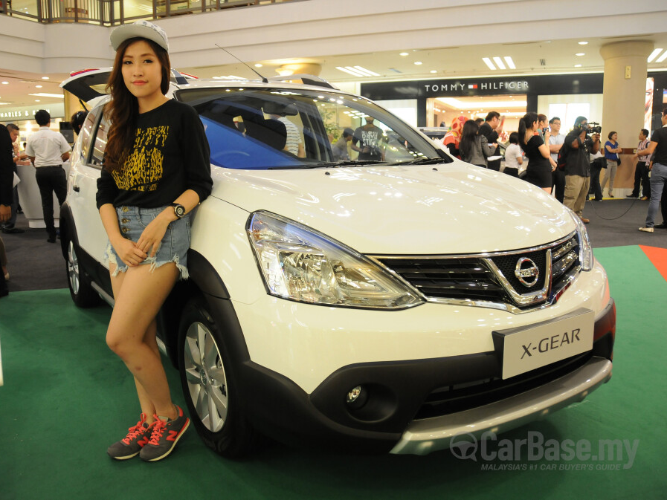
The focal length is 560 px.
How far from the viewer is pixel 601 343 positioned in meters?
1.85

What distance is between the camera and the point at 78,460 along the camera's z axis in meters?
1.99

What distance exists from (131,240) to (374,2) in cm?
1132

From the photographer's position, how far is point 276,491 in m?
1.79

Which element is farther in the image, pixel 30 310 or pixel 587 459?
pixel 30 310

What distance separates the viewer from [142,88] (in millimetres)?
1752

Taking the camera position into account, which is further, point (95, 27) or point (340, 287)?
point (95, 27)

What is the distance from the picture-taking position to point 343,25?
40.0ft

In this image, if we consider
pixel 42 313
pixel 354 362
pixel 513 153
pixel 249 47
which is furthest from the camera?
pixel 249 47

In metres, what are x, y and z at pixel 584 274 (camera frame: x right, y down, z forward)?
(0.85, 0.08, 1.89)

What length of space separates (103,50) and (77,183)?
1368 cm

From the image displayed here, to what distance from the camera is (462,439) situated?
152 centimetres

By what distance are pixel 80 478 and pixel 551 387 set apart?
1573 millimetres

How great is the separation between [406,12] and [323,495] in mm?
11521

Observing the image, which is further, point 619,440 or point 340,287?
point 619,440

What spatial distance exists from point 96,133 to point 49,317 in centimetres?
135

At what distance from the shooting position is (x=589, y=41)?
11.5 metres

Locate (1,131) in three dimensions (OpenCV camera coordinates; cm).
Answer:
(-226, -81, 379)

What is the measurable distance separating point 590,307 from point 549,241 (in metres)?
0.26

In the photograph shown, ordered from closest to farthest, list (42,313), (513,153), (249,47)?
1. (42,313)
2. (513,153)
3. (249,47)

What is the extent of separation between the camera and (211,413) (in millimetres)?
1920

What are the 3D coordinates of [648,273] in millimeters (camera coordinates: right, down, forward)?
(2631, 193, 4658)

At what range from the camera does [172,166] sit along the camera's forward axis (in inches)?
69.1
